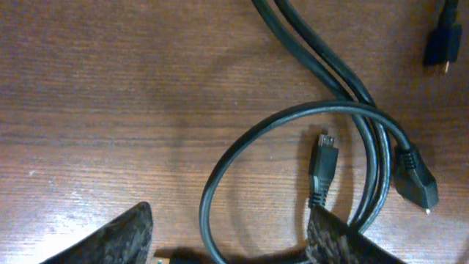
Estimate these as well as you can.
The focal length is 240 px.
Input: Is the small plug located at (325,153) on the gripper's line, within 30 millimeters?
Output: no
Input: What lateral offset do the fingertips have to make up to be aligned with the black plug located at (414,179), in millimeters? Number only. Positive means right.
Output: 99
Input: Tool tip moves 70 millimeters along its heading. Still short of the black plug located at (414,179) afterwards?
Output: no
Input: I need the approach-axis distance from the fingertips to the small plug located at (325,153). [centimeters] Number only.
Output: 4.8
